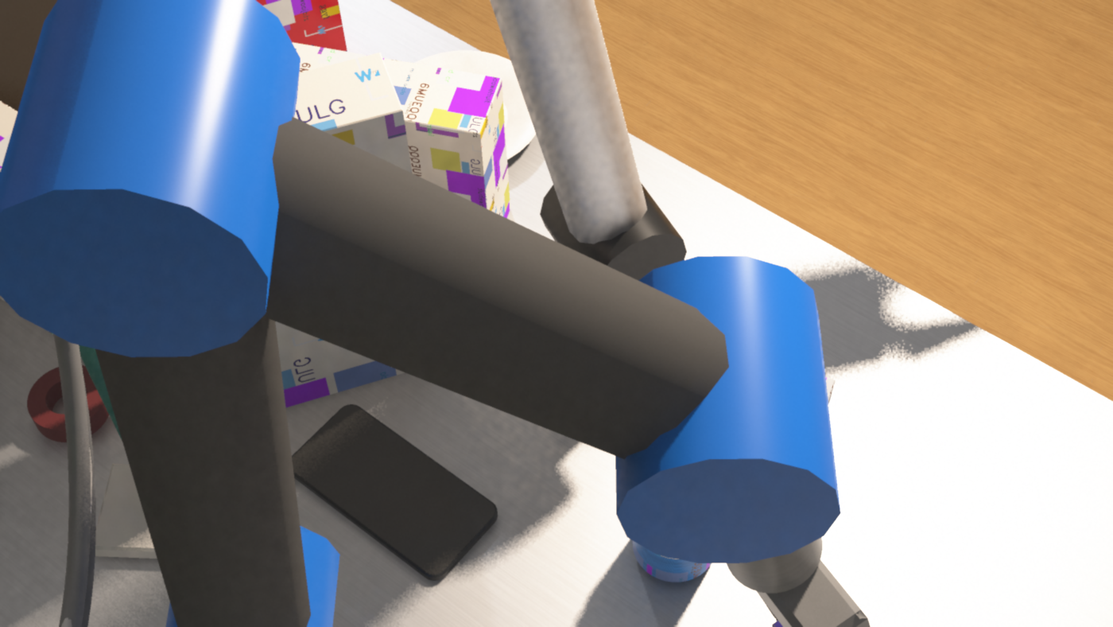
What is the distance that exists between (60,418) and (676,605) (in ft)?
1.61

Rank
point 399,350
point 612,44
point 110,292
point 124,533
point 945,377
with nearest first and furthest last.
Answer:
point 110,292, point 399,350, point 124,533, point 945,377, point 612,44

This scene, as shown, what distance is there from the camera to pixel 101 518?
43.96 inches

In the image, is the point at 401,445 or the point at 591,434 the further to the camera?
the point at 401,445

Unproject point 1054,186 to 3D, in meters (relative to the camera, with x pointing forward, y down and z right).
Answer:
(2.103, -0.176, 0.691)

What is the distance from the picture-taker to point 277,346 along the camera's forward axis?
2.176 ft

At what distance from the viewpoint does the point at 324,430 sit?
1.17 meters

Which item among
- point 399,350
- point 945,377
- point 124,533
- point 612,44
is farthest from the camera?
point 612,44

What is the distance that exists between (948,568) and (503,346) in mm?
602

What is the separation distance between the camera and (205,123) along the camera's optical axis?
52.3 cm

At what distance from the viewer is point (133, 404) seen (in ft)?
2.10

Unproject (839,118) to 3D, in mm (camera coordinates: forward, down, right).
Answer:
(2184, -280, 407)

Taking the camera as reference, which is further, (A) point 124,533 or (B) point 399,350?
(A) point 124,533

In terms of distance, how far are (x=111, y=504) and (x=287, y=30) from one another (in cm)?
46.2

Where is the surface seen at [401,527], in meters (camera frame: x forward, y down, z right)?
(1.115, 0.157, -0.114)

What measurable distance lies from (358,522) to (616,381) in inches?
20.85

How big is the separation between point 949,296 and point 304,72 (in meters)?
1.22

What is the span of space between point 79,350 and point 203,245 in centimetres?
43.2

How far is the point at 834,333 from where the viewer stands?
121.9 centimetres

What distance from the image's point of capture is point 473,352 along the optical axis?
604 mm

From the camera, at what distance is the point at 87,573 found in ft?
3.08

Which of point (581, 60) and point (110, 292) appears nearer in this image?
point (110, 292)

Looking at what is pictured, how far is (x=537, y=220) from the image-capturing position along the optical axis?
4.241ft
